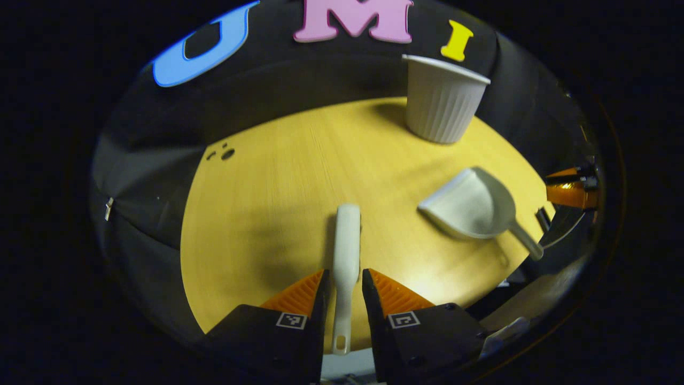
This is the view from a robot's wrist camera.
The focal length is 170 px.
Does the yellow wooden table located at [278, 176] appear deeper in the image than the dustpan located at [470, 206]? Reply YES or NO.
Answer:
YES
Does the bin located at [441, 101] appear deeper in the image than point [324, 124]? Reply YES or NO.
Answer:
NO
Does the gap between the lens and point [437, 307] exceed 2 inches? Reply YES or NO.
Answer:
YES
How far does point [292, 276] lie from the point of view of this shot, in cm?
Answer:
around 24.9 centimetres
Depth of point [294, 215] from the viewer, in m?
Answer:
around 0.316 metres
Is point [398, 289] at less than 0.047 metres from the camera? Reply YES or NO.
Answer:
NO
